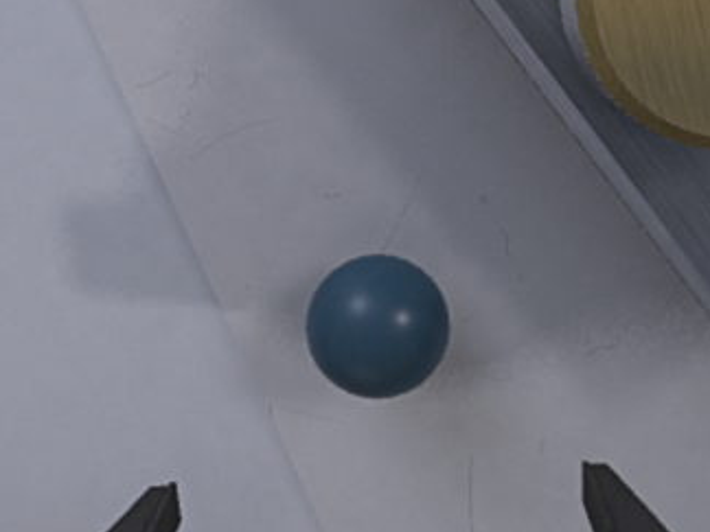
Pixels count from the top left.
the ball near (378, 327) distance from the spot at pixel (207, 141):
80 millimeters
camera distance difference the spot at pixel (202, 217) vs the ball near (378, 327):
37 millimeters
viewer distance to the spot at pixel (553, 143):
249 millimeters
